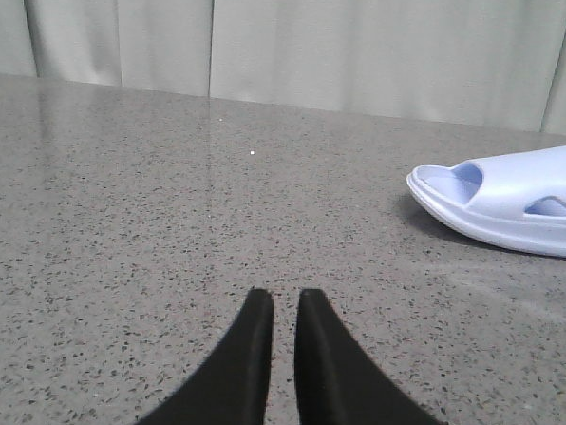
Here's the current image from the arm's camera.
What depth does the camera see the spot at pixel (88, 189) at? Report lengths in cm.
About 35.4 centimeters.
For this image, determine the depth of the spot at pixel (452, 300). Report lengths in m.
About 0.270 meters.
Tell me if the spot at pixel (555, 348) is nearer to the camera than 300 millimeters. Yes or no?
Yes.
